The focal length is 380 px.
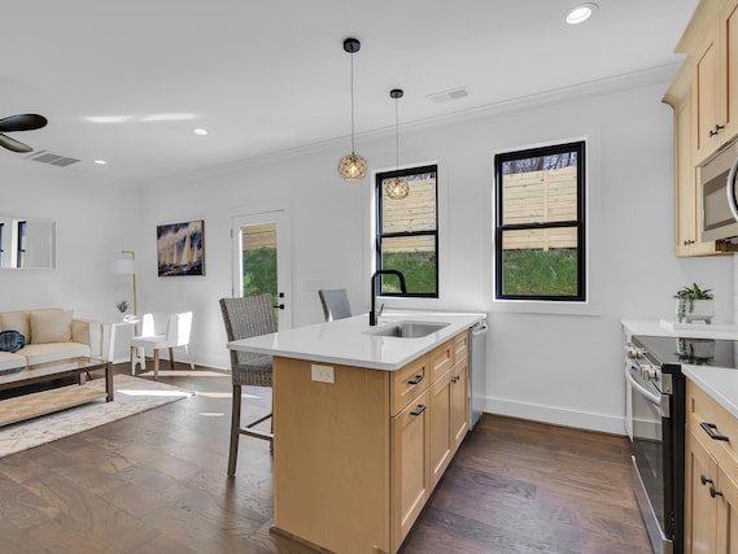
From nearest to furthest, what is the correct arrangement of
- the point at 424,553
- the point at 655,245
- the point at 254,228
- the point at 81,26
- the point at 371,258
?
the point at 424,553, the point at 81,26, the point at 655,245, the point at 371,258, the point at 254,228

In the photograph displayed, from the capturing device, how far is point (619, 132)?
3032 mm

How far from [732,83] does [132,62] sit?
3.47 m

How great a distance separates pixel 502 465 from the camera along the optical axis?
8.41ft

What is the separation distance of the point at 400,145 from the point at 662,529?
11.4 feet

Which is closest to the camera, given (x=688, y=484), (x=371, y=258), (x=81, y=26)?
(x=688, y=484)

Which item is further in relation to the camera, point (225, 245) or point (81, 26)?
point (225, 245)

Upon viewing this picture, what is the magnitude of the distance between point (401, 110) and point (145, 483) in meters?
3.47

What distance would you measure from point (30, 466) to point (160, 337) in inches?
97.8

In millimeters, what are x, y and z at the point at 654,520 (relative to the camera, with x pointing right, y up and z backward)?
(1265, -1082, -1716)

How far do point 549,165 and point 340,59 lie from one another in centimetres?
199

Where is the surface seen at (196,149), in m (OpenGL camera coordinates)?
(-2.06, 1.52, -4.53)

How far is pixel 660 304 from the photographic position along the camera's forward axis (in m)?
2.93

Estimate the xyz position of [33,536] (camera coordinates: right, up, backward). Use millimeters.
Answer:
(-1668, -1288, -1869)

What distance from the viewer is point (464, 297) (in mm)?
3615

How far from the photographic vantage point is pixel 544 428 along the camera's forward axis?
317 cm

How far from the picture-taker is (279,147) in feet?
14.7

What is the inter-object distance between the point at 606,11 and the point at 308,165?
3116 mm

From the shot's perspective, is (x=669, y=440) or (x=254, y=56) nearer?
(x=669, y=440)

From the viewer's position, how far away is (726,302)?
8.94 ft

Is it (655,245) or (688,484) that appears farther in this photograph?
(655,245)

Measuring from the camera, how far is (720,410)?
1.21m

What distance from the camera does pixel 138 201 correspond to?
605 cm
